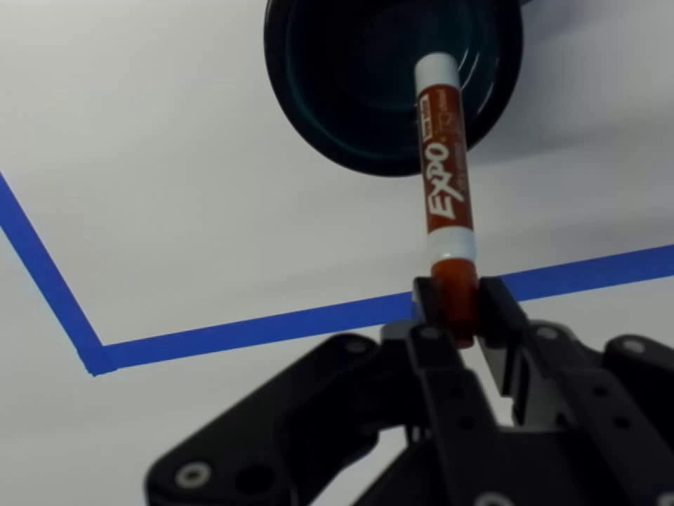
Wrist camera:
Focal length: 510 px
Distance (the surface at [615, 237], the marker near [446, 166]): 20 cm.
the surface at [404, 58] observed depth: 27 cm.
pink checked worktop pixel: No pink checked worktop in this image.
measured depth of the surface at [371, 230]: 34 cm.
